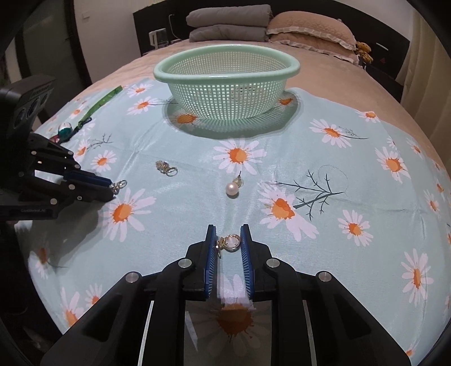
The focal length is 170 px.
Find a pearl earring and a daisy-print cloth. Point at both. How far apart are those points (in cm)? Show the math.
Pearl earring: at (232, 187), depth ~ 15.6 cm
Daisy-print cloth: at (340, 192), depth ~ 14.5 cm
Offset across the image ~ 10.8 cm
Depth offset = 15.6 - 14.5 = 1.1 cm
Total distance = sqrt(offset across the image**2 + depth offset**2) = sqrt(10.8**2 + 1.1**2) = 10.9 cm
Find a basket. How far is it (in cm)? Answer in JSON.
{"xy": [218, 82], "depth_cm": 14.4}
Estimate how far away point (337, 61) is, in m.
0.638
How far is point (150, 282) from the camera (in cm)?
6.8
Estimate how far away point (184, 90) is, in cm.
16.9
